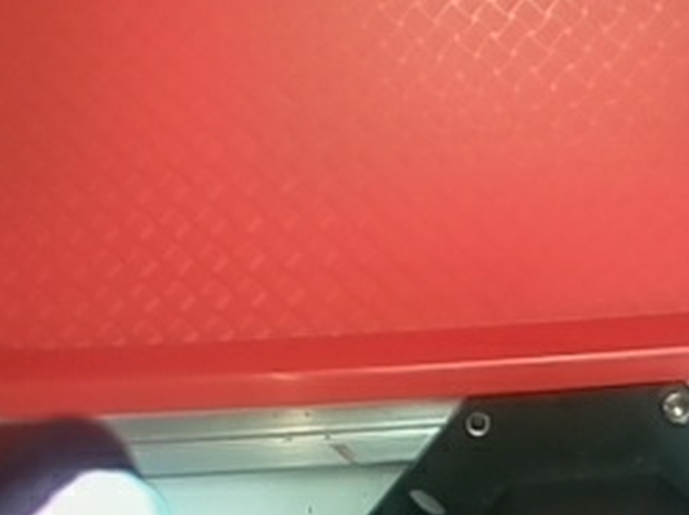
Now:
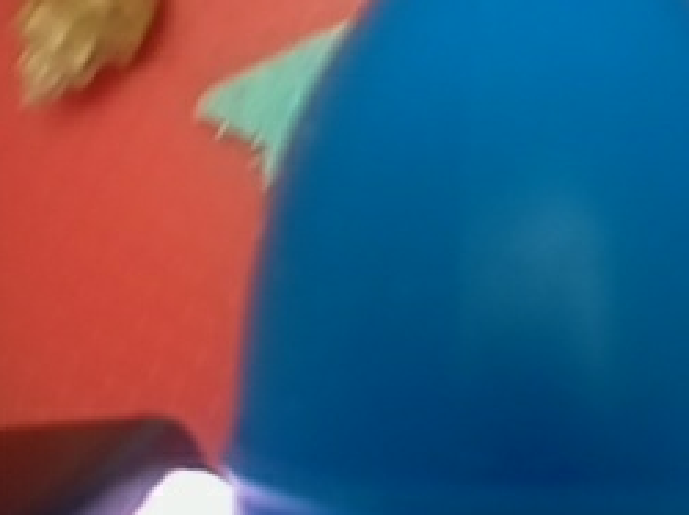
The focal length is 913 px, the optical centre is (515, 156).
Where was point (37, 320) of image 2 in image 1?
out of view
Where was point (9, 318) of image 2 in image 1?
out of view
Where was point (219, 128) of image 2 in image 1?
out of view
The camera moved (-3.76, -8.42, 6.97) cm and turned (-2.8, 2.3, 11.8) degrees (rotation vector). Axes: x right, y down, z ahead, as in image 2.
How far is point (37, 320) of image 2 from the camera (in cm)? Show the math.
Match in image 1: out of view, so can't triangulate
Depth by eye ≈ 22.0 cm
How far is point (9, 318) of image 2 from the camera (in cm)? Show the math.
Match in image 1: out of view, so can't triangulate
Depth by eye ≈ 21.9 cm
